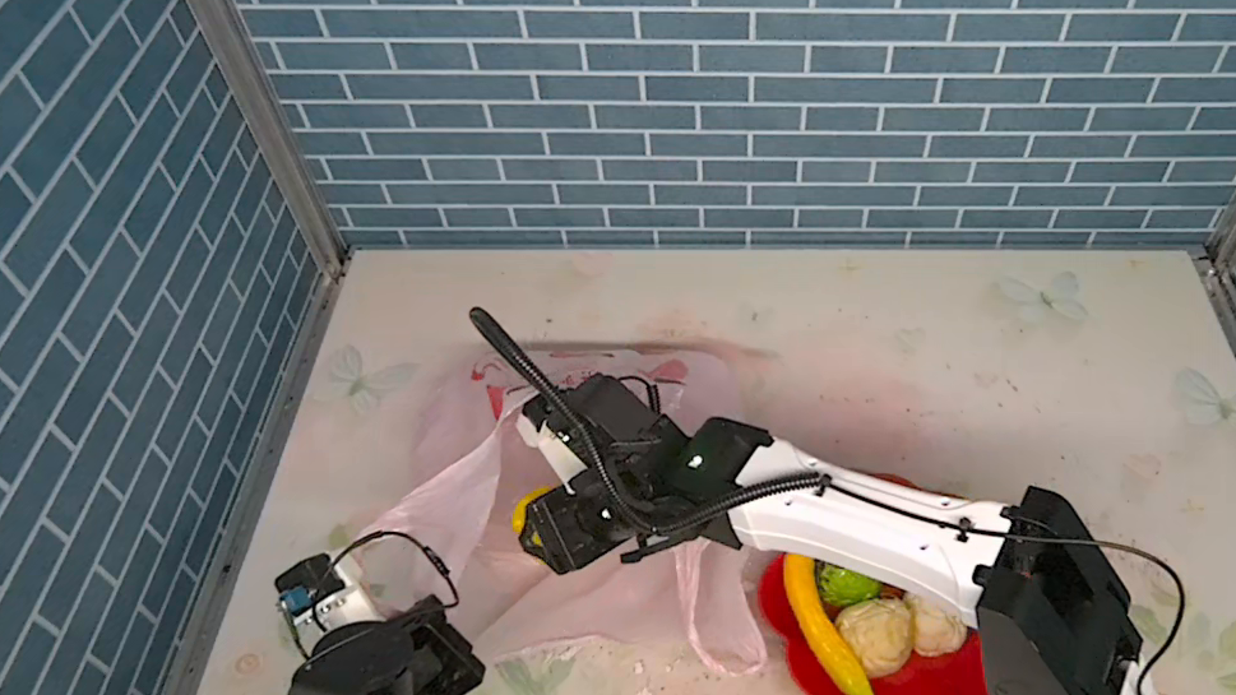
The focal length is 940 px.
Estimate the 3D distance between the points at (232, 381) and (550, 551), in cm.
51.4
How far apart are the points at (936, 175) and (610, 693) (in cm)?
71.6
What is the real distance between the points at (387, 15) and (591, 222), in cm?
35.3
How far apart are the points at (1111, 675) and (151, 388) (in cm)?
86.3
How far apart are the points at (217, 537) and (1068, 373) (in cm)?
98.0
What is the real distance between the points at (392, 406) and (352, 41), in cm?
40.8
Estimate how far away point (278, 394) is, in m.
1.142
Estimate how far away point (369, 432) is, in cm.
106.0
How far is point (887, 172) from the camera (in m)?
1.179
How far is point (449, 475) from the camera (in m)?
0.754
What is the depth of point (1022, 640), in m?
0.511
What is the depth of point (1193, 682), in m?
0.883
